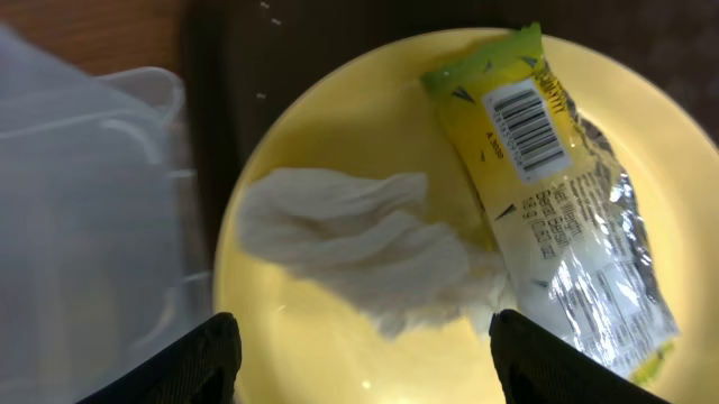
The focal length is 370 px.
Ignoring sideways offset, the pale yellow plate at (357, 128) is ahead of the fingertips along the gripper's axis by 2.5 in.
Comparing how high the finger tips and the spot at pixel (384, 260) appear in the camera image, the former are lower.
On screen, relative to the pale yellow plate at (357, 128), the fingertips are lower.
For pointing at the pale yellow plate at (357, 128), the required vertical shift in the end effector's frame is up.
